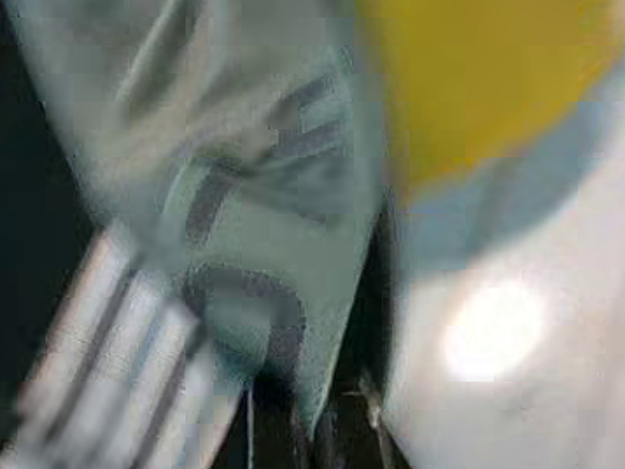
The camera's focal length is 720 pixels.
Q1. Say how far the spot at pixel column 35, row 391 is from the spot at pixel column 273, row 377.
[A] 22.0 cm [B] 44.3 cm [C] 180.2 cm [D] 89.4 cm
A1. D

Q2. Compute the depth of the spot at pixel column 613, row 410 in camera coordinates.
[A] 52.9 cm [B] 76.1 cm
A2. B

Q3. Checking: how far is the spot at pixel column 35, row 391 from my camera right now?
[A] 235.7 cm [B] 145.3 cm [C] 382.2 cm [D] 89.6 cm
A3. D

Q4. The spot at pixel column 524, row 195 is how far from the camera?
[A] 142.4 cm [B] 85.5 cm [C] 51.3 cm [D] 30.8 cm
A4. B

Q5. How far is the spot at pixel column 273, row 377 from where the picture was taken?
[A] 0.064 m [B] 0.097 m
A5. B

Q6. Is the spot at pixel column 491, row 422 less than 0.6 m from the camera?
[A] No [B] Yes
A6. A

